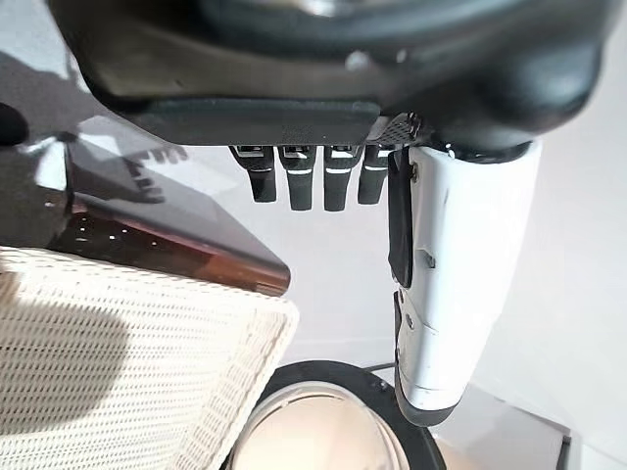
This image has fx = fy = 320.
line length the surface at column 62, row 64 to the surface at column 291, row 418 (cm) ... 69.3
the surface at column 245, row 191 or the surface at column 396, row 453 farther away ... surface at column 245, row 191
distance from camera to the surface at column 382, row 325 (cm) ... 157.7
the surface at column 147, row 407 camera distance (cm) ... 36.9
the surface at column 62, row 64 z-depth (cm) ... 49.7
lens-to-surface at column 291, row 418 distance (cm) ... 55.1
